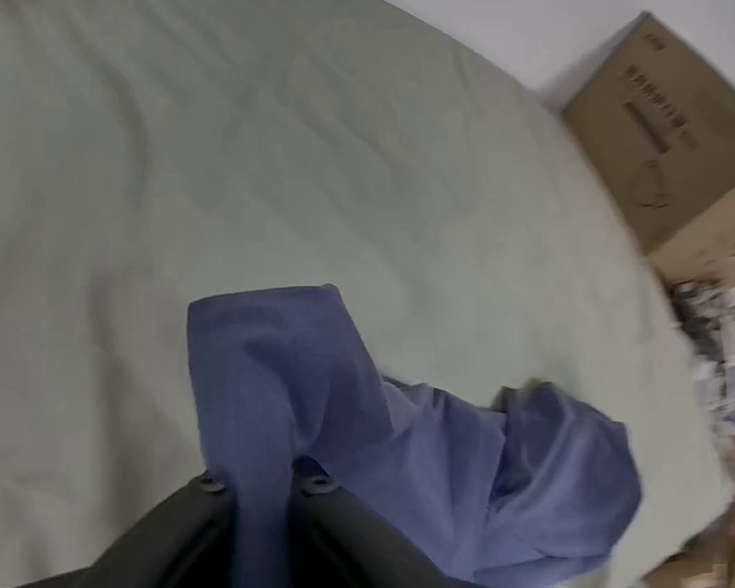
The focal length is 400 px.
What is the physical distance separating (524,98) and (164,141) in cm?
98.7

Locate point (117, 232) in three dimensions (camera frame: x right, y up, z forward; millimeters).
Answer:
(-147, 38, 201)

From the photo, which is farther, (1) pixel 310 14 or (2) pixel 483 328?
(1) pixel 310 14

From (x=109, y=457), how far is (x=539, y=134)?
936mm

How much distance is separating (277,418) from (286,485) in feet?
0.09

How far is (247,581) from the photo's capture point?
0.242ft

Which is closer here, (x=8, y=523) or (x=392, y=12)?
(x=8, y=523)

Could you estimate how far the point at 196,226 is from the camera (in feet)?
0.77

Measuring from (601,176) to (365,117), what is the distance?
92.5cm

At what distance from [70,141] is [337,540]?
0.29m

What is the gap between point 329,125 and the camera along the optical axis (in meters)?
0.37

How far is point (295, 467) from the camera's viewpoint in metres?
0.10

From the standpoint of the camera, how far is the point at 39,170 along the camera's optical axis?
0.18 m

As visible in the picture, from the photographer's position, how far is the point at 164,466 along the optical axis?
163mm

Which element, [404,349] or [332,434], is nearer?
[332,434]

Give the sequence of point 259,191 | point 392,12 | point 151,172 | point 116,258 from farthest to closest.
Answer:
point 392,12, point 259,191, point 151,172, point 116,258

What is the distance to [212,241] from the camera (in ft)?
0.77

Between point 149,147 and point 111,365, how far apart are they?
0.17 meters

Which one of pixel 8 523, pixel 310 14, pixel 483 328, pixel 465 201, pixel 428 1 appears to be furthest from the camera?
pixel 428 1

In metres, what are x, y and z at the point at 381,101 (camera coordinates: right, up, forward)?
(0.026, 0.234, 0.453)

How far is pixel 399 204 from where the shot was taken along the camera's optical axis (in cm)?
35.9

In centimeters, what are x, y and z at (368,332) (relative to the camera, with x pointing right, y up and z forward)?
(0.1, -2.6, 27.0)

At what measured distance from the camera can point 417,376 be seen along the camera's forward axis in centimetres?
27.5
